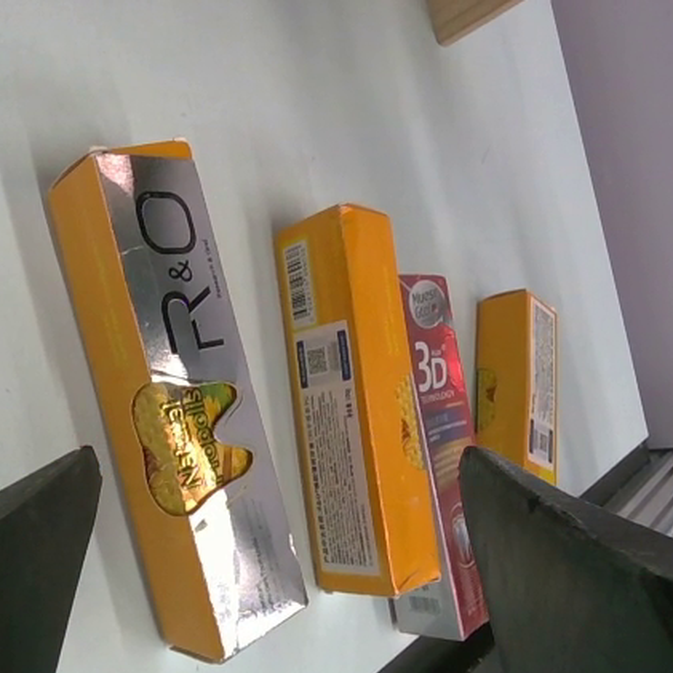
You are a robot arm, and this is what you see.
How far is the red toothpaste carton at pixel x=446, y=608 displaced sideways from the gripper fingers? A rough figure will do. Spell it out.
Right by nine centimetres
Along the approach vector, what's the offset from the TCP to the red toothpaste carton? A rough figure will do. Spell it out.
Four centimetres
